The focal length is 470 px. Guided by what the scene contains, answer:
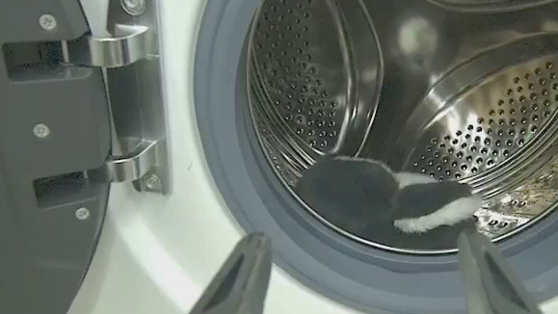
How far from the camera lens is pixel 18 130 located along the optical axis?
283 mm

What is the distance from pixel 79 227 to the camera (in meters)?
0.321

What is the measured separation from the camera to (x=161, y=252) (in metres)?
0.397

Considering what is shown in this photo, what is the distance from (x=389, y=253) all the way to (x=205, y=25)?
25.6 cm

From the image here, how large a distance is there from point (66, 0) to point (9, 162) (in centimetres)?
9.2

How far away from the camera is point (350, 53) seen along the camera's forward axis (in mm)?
701

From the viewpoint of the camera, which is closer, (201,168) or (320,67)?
(201,168)

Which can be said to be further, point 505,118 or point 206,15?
point 505,118

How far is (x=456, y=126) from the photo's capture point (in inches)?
27.81

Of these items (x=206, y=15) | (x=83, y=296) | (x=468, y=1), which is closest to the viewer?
(x=206, y=15)

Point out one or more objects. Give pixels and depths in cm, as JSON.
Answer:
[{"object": "plush toy", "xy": [387, 196], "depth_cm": 48.2}]

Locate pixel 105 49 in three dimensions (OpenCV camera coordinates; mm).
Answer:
(-98, -61, 305)

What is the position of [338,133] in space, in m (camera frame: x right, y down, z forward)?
(0.092, -0.036, 0.745)

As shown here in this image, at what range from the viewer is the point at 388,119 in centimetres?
72.3

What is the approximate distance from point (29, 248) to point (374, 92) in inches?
20.60

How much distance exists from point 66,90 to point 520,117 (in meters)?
0.619

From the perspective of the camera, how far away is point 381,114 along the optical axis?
28.43 inches

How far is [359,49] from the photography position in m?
0.696
